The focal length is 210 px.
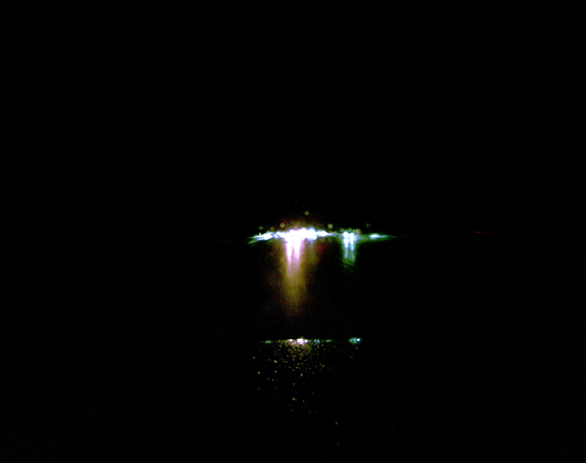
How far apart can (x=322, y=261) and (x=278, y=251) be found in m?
6.99

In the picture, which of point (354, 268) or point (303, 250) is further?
point (303, 250)

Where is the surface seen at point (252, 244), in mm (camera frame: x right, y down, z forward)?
(-6037, 1546, 29720)

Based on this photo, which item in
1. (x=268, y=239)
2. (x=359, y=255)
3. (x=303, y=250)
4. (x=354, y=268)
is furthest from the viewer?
(x=268, y=239)

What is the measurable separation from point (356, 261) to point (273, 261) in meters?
4.63

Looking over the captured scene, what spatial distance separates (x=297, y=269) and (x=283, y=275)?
1.45 metres

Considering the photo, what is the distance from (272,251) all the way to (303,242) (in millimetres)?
12017

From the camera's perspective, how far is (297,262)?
11.2 meters

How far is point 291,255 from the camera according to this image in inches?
590

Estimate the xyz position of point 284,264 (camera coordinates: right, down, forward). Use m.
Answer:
(-0.51, 1.58, 10.57)

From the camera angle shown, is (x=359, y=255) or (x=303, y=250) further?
(x=303, y=250)

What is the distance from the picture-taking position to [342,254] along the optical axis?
1438cm

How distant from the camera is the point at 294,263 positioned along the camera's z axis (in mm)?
10888

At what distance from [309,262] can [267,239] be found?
28.8 metres

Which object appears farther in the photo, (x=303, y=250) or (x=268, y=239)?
(x=268, y=239)

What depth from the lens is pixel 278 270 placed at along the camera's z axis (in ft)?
30.3

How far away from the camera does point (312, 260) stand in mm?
11862

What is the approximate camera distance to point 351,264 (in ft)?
33.3

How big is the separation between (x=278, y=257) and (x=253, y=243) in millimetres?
18497

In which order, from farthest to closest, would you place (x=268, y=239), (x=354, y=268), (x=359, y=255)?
(x=268, y=239)
(x=359, y=255)
(x=354, y=268)

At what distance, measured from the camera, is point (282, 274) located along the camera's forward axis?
827 centimetres

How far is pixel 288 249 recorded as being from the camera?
63.6ft

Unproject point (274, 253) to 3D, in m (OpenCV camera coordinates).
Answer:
(-1.58, 1.56, 16.40)
